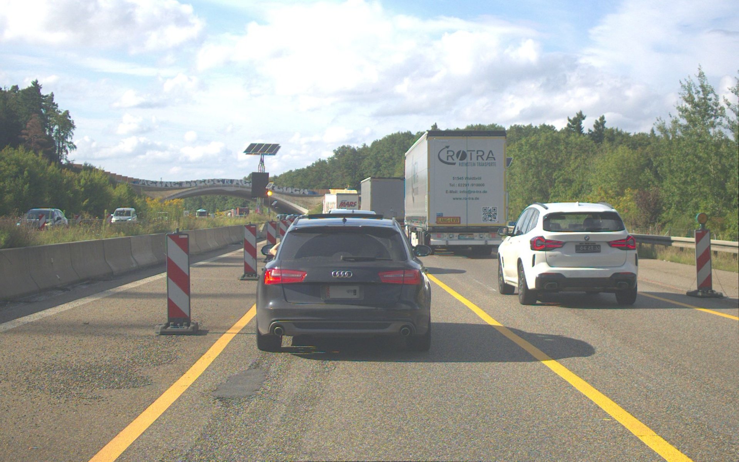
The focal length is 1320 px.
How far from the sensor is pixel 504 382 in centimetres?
1162

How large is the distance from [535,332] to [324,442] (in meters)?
8.43

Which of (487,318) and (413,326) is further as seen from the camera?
(487,318)

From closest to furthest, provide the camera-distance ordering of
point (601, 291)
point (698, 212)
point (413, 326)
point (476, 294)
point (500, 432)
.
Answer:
1. point (500, 432)
2. point (413, 326)
3. point (601, 291)
4. point (476, 294)
5. point (698, 212)

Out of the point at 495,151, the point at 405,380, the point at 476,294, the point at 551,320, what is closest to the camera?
the point at 405,380

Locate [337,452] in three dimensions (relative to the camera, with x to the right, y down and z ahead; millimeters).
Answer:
(-187, 1408, 8265)

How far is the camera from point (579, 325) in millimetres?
17877

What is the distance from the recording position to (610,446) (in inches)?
336

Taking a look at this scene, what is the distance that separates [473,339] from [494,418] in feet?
20.1

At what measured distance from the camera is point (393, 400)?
1048cm

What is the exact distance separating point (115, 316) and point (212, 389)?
7.54 meters

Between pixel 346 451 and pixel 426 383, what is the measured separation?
3.30 meters

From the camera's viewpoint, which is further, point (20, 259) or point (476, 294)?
point (476, 294)

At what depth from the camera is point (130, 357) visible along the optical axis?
1349cm

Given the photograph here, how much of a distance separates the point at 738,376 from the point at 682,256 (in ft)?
94.4

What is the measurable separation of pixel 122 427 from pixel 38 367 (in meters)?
3.70

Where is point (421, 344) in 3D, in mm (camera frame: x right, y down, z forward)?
(564, 1221, 13736)

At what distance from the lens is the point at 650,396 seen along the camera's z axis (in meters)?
11.0

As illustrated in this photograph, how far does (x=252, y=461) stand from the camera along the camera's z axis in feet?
26.3

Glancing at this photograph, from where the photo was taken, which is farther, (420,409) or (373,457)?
(420,409)

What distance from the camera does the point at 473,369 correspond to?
12.8 metres

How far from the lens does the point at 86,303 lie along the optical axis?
2066 cm

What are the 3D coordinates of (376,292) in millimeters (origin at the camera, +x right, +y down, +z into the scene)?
(91, 650, 12981)
